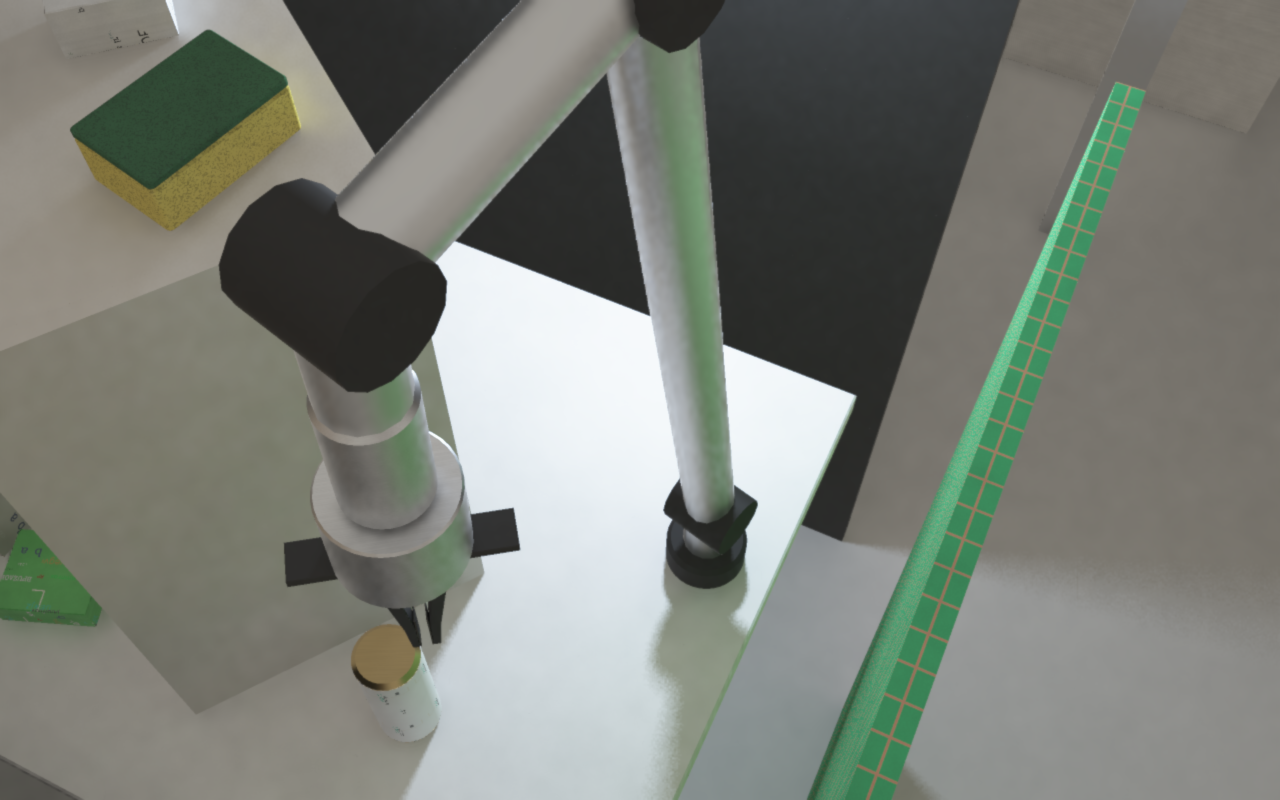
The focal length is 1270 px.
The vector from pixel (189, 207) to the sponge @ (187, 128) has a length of 4.3 cm.
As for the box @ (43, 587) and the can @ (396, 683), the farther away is the box.
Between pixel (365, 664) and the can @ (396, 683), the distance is 2.8 cm.
